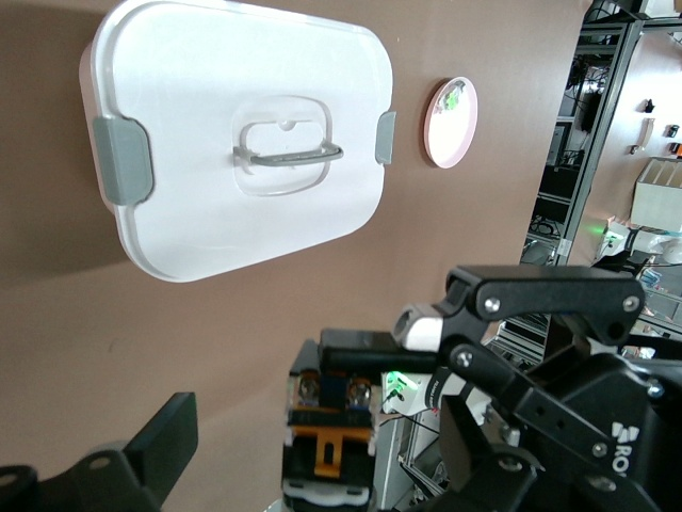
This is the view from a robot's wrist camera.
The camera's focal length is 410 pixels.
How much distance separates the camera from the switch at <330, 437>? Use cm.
Its depth is about 16 centimeters.
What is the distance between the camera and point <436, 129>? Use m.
I'd say 0.84 meters.
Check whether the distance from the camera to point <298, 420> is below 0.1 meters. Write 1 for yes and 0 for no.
0
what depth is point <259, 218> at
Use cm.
It's about 42 centimeters away.
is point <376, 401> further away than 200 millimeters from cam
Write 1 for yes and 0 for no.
0
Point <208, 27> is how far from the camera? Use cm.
It's 32 centimeters away.
